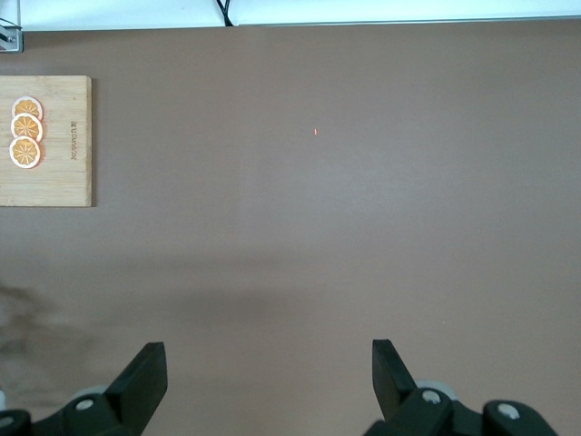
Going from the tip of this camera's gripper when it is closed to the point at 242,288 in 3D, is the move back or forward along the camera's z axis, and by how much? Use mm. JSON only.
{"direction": "forward", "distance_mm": 474}

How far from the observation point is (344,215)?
0.630 metres

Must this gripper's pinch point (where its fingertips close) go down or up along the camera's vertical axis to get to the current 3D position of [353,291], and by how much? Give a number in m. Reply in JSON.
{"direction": "down", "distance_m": 0.069}

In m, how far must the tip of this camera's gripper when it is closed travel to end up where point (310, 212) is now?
0.475

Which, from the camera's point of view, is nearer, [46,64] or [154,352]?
[154,352]

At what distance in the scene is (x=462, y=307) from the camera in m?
0.624

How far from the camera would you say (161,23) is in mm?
636

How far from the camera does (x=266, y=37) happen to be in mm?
630

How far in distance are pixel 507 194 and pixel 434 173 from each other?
136mm

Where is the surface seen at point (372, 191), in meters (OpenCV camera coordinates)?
(0.142, -0.050, 0.627)

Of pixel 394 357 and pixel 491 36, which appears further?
pixel 491 36

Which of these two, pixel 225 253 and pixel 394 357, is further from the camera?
pixel 225 253

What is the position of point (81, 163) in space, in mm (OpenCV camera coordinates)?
(-385, -101, 634)

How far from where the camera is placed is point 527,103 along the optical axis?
61.4 cm

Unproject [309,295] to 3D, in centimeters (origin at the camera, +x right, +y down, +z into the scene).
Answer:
(2.9, 13.7, 63.4)

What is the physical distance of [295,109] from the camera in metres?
0.630

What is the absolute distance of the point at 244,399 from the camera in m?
0.641

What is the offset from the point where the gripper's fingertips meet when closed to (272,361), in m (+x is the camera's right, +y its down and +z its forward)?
(-0.026, 0.198, 0.474)

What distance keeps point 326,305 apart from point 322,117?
0.337 meters

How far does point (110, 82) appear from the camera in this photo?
64.2 centimetres

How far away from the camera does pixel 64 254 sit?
65.0 cm

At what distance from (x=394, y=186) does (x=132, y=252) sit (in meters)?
0.490

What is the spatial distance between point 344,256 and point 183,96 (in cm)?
41.1

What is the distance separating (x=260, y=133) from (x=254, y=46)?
0.158 metres

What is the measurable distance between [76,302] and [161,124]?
1.204 feet
